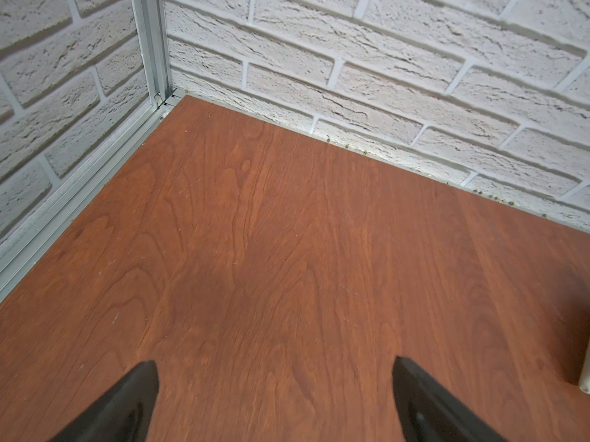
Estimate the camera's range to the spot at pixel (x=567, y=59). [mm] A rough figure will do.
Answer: Roughly 364 millimetres.
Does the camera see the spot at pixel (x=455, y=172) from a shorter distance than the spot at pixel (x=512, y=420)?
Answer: No
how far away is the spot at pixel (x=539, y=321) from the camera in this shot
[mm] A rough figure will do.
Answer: Roughly 350 millimetres.
